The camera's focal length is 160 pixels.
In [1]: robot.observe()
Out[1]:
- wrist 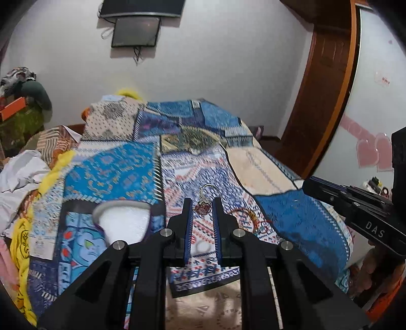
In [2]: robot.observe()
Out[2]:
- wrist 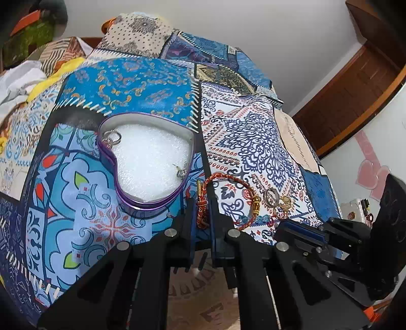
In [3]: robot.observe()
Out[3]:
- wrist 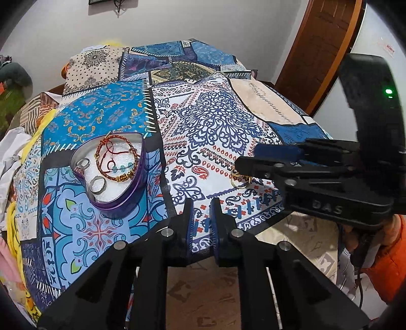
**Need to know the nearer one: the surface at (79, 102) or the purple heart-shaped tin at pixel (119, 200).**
the purple heart-shaped tin at pixel (119, 200)

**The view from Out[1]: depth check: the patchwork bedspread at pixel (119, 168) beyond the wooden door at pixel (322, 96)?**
no

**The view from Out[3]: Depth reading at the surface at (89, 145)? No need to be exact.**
6 in

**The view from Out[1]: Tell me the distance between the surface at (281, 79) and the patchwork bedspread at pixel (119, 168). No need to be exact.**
82 in

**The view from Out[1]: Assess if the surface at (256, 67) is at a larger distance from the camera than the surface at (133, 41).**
yes

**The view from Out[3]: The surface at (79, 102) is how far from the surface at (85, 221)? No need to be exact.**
9 in

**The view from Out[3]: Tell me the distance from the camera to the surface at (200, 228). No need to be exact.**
5 in

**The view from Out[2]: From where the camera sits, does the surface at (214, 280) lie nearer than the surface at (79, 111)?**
yes

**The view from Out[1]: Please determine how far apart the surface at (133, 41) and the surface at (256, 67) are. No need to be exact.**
51 in

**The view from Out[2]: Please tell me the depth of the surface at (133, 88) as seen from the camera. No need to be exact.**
8 in

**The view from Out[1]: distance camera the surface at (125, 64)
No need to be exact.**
41 in

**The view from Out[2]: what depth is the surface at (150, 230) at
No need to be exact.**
5 in

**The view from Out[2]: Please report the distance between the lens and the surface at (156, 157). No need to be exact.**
6 in

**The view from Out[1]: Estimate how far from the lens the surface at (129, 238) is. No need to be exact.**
7 in

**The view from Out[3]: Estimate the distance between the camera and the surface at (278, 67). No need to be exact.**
68 in

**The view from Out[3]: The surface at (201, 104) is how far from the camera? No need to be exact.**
9 in

